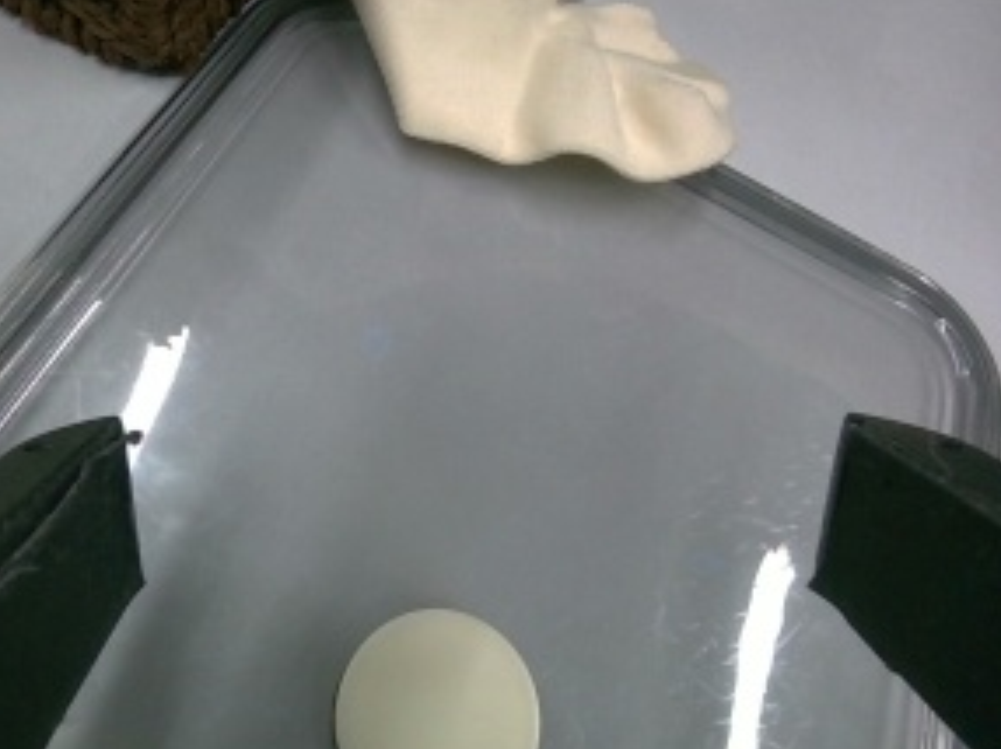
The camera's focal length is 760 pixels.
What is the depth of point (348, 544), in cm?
13.8
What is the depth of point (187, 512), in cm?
13.4
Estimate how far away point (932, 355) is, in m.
0.192
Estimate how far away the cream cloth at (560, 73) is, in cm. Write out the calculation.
Actual span ≈ 8.7 cm
Edges: (374, 50), (725, 95)
Span in pixels = sqrt((725 - 374)^2 + (95 - 50)^2) = 354 px
Depth = focal length * actual span / span in pixels = 760 * 8.7 / 354 = 18.7 cm
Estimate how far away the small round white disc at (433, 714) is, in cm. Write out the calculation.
Actual span ≈ 3.4 cm
Edges: (337, 714), (537, 714)
Span in pixels = 537 - 337 = 200 px
Depth = focal length * actual span / span in pixels = 760 * 3.4 / 200 = 12.9 cm
